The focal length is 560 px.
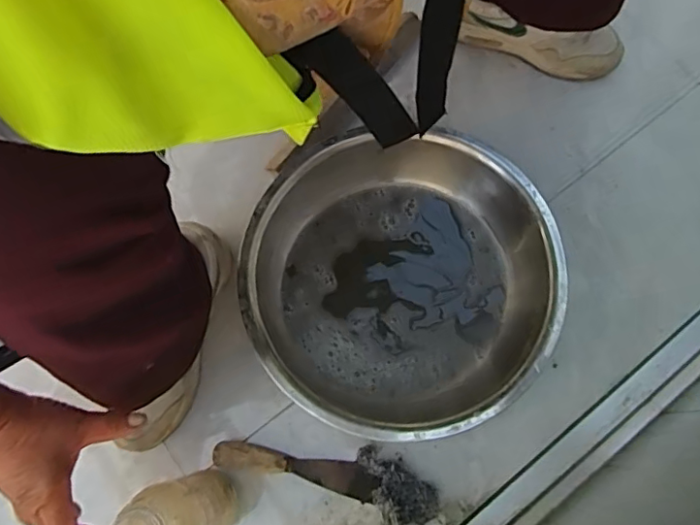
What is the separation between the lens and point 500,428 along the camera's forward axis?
61.7 centimetres

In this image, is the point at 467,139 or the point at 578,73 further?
the point at 578,73

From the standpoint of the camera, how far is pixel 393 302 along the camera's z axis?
2.078 ft

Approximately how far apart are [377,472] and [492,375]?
0.162 m

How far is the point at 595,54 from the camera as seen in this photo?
2.280 feet

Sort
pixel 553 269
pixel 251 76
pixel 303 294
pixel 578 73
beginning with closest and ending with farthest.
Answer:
pixel 251 76 < pixel 553 269 < pixel 303 294 < pixel 578 73

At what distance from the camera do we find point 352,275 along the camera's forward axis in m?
0.642

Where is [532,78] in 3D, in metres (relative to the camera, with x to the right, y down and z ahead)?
(0.250, -0.249, 0.739)

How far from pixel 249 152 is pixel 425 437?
0.414 m

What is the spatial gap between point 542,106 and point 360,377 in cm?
42.9

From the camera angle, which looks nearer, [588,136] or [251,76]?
[251,76]

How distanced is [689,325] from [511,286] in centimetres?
22.8

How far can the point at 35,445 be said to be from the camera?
43.0 centimetres

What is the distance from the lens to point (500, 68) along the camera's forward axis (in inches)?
29.02

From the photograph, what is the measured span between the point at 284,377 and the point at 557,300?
29.2cm

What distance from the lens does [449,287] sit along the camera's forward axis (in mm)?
643

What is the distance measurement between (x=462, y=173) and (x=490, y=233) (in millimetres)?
88

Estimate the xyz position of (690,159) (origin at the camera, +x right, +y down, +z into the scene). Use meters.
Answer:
(0.449, -0.135, 0.704)

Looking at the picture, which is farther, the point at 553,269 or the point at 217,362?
the point at 217,362

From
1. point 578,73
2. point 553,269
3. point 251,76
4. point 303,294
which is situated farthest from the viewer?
point 578,73

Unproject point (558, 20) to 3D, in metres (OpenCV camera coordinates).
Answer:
(0.248, -0.284, 0.641)

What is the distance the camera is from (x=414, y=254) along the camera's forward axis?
0.655 m

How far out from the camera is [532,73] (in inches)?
28.97
